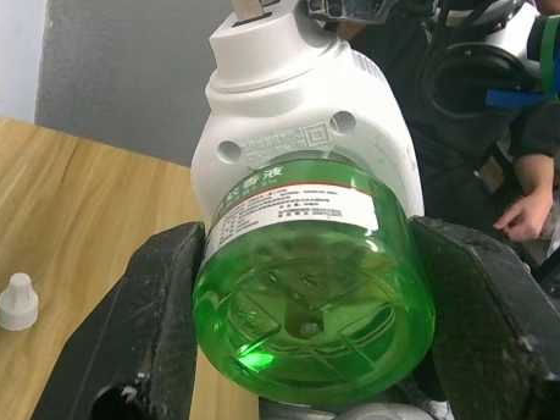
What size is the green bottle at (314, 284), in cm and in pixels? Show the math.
Real size: about 4.7 cm
Endpoints: (314, 160), (314, 404)
Apparent size = 404 - 160 = 244 px
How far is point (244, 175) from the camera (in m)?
0.11
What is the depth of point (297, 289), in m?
0.08
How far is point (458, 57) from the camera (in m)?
0.29
